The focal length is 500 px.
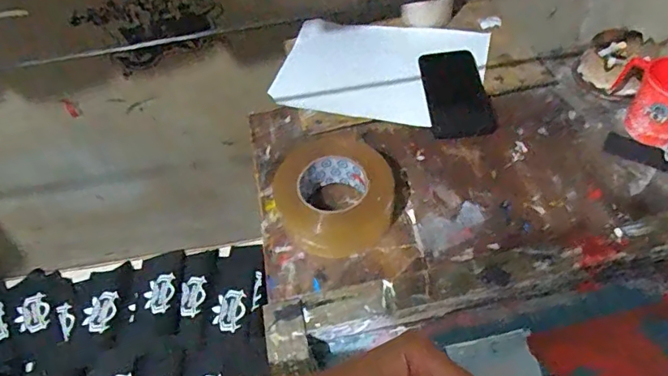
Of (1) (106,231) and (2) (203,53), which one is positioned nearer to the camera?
(2) (203,53)

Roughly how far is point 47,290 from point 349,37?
3.519ft

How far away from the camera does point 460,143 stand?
25.17 inches

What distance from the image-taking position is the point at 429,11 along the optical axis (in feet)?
2.57

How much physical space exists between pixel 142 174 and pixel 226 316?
0.41 metres

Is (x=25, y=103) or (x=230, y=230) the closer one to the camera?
(x=25, y=103)

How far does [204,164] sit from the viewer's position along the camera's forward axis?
109.0 cm

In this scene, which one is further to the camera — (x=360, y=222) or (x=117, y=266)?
(x=117, y=266)

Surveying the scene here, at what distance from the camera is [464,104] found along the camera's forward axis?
0.68 m

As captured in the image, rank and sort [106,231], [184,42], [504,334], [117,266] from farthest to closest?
[117,266] → [106,231] → [184,42] → [504,334]

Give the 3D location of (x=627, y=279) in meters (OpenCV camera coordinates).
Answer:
(0.304, 0.094, 0.519)

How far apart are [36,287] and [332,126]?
1.08m

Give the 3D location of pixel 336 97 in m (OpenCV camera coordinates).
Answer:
(0.004, -0.129, 0.716)

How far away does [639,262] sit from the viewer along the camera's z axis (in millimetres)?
523

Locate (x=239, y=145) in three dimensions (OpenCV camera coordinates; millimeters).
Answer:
(-200, -90, 1061)

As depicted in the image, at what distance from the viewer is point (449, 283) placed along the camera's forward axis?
0.49 m

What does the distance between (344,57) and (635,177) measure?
430 millimetres

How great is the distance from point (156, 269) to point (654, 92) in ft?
3.90

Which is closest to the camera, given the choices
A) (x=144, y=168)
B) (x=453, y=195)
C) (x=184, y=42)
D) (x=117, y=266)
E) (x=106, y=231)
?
(x=453, y=195)

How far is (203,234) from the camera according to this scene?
1.29 meters

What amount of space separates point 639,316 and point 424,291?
219 mm

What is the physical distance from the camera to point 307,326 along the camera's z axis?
1.534ft

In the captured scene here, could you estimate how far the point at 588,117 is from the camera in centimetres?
65.1
